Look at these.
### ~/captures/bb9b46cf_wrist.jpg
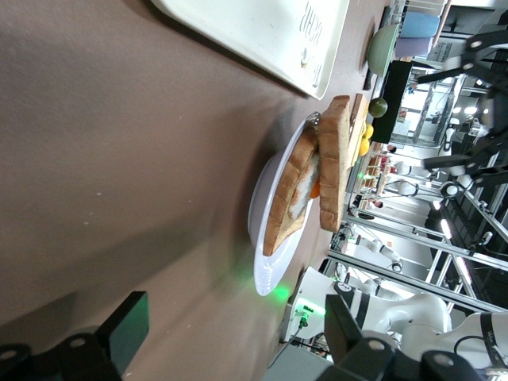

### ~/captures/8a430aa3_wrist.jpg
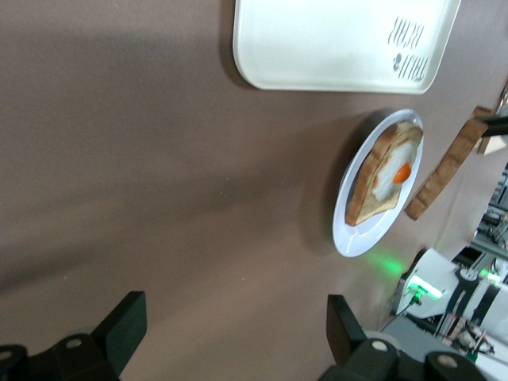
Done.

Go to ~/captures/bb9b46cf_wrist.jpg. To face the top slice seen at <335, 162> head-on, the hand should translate 0.086m to the right and 0.081m up.
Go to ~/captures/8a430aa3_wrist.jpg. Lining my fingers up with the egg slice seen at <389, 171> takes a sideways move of 0.180m to the right.
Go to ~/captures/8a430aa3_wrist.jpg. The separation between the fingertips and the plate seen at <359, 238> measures 0.337m.
